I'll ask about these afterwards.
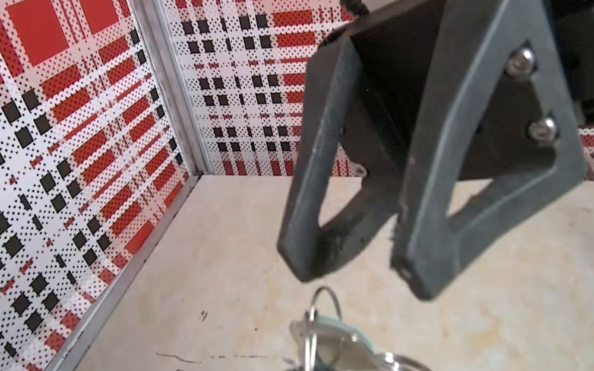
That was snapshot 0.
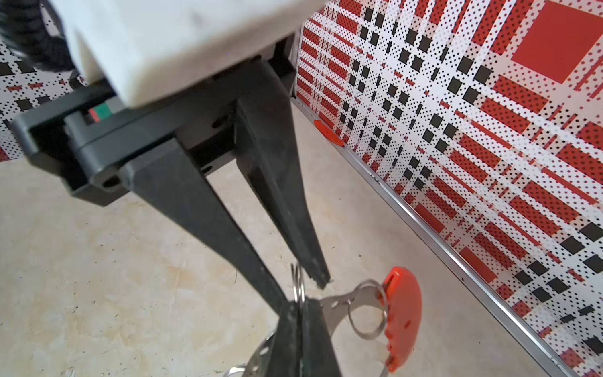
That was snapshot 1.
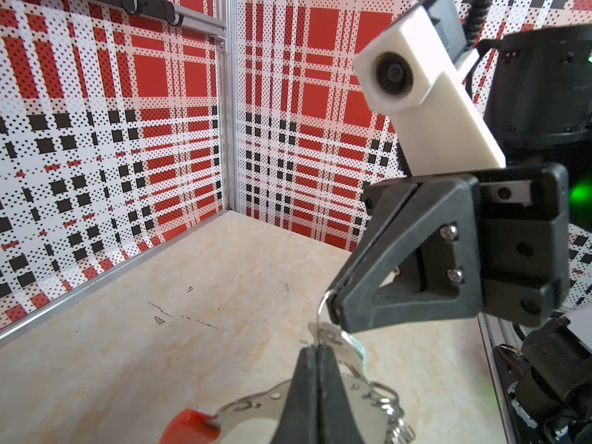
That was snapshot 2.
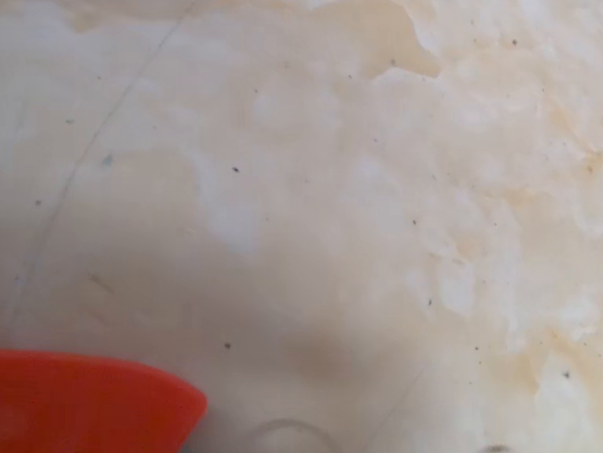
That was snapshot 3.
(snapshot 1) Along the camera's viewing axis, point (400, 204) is 60cm out.
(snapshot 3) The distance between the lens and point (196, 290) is 13cm.
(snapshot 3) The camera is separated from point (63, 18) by 15cm.
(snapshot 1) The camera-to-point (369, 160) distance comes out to 68cm.
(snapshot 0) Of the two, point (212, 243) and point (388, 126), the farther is point (212, 243).
